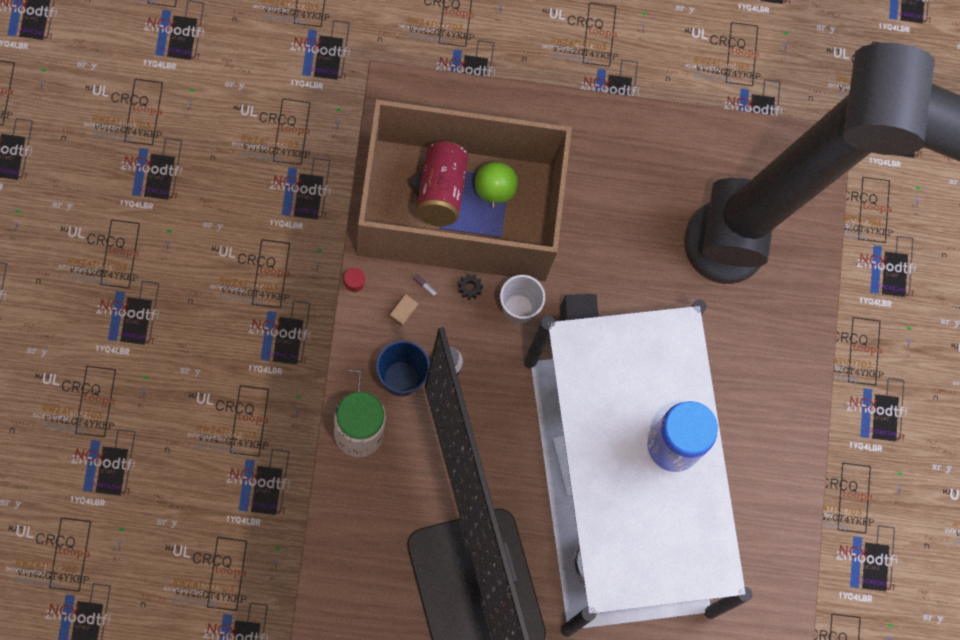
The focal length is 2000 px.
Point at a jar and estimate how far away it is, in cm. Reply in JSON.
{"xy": [682, 436], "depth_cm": 269.9}
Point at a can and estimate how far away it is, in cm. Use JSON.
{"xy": [442, 184], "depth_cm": 305.0}
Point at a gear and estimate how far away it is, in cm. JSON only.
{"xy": [470, 281], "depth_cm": 313.3}
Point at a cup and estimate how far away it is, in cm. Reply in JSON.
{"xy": [522, 298], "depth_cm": 314.2}
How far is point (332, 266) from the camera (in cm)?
394.0
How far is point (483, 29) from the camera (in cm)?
408.3
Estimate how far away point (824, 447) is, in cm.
312.6
